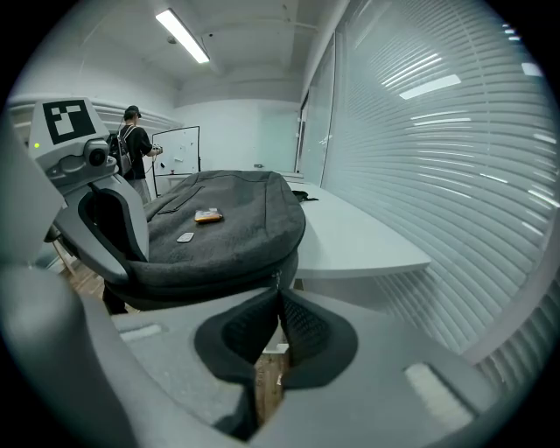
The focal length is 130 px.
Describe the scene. A wrist or gripper camera looks across a white room with a large dark grey fabric item holding a couple of small objects, beside a white table. Another gripper with a black-and-white marker is on the left, and a person in dark clothes stands in the background near a whiteboard. White blinds cover the right side.
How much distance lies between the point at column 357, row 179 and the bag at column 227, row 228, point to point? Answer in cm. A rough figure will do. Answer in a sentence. They're about 61 cm apart.
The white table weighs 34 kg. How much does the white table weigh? The white table weighs 34 kg.
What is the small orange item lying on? A dark grey fabric surface
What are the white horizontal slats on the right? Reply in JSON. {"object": "window blinds"}
